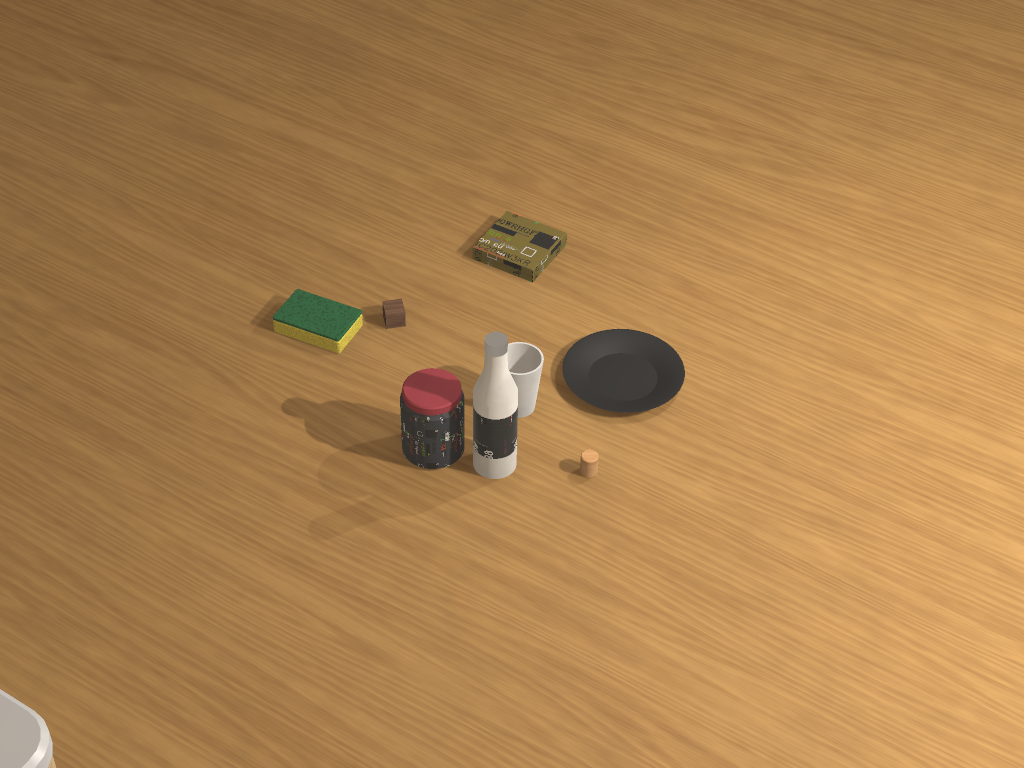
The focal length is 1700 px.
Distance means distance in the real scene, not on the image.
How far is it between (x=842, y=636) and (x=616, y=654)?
28.8 cm

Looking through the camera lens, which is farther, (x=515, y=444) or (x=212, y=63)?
(x=212, y=63)

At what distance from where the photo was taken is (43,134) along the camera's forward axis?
288.7 cm

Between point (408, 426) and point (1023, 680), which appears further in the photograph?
point (408, 426)

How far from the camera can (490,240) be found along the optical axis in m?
2.66

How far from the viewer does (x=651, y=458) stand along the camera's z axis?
235.5cm

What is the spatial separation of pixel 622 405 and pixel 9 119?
1238 mm

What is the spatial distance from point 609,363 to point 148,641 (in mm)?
786

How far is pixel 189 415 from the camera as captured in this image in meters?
2.40

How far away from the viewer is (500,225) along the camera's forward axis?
2.69m

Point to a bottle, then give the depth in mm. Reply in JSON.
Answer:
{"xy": [495, 412], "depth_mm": 2234}

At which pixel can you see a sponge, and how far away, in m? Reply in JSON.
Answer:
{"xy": [318, 320], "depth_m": 2.507}

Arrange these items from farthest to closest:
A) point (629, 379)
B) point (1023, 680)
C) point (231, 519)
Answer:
point (629, 379)
point (231, 519)
point (1023, 680)

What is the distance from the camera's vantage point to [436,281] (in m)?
2.62

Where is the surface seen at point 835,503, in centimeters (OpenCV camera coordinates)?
(43.8, 16.2, 229.9)

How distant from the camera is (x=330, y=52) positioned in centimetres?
308.3

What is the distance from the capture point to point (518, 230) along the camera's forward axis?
2.68m

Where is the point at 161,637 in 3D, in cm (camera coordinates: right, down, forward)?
(-43.8, 31.7, 211.8)

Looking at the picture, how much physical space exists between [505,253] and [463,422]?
0.41 m
